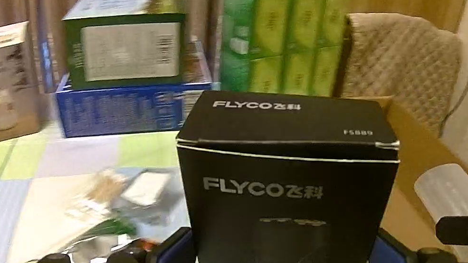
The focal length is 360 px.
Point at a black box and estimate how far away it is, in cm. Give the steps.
Pixel: (288, 208)
Edge pixels: (186, 203), (383, 214)
Span in pixels = sqrt((383 - 186)^2 + (214 - 203)^2) = 197 px
Actual span: about 6.4 cm
Depth = focal length * actual span / span in pixels = 360 * 6.4 / 197 = 11.7 cm
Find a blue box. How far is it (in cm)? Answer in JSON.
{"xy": [127, 106], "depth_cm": 56.3}
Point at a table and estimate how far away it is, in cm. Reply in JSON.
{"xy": [8, 189], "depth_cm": 42.9}
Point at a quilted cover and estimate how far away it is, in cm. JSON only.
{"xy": [407, 56], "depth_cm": 87.1}
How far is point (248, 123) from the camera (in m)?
0.11
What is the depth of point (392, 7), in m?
0.83
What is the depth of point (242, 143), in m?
0.10
